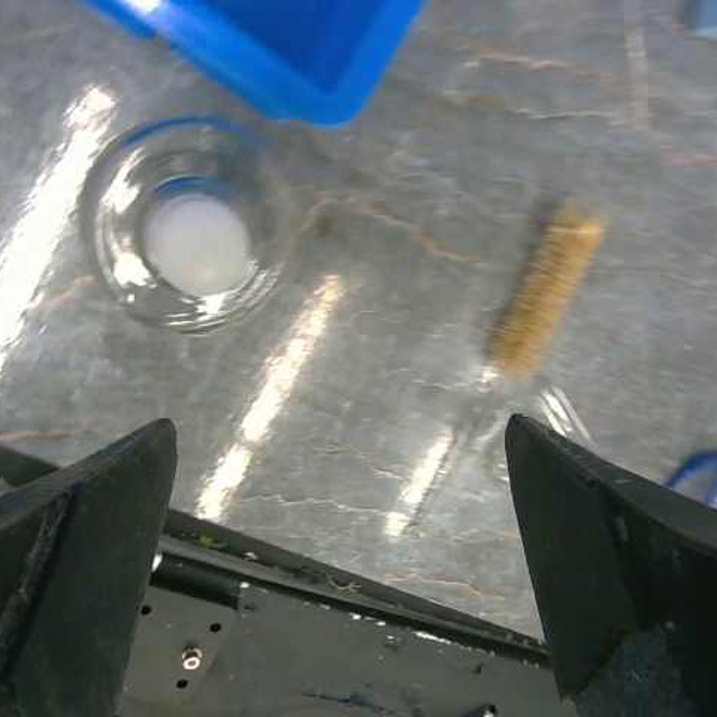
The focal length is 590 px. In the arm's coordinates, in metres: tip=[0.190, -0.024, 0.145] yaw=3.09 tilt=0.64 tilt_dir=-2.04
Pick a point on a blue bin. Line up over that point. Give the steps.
Blue bin: pixel (293, 45)
Where the gripper would land: (257, 315)
Offset right in the image ≈ 0.019 m
Offset up in the image ≈ 0.114 m
Image right, in the arm's axes = (cos(yaw), sin(yaw)) = (cos(3.09), sin(3.09)) = (-0.999, 0.052)
Image up, in the arm's axes = (-sin(yaw), cos(yaw)) = (-0.052, -0.999)
Move = offset right * image right + offset up * image up = 0.019 * (-0.999, 0.052) + 0.114 * (-0.052, -0.999) = (-0.025, -0.113) m
Target = tip + move = (0.190, -0.024) + (-0.025, -0.113) = (0.165, -0.137) m
Length of the move = sqrt((-0.025)^2 + (-0.113)^2) = 0.116 m
Lined up before moving (within 0.02 m)? 0.116 >= 0.02, so no
